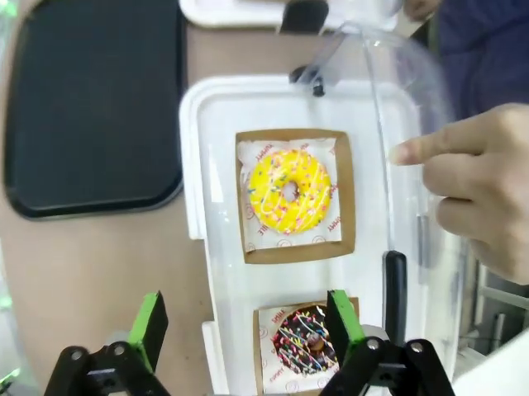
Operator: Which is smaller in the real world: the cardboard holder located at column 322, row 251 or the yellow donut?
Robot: The yellow donut
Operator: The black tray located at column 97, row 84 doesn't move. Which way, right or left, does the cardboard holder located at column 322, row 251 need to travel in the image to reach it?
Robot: Left
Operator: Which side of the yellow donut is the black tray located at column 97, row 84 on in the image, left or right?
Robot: Left
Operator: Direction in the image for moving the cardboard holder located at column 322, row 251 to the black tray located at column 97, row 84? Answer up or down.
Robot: Up
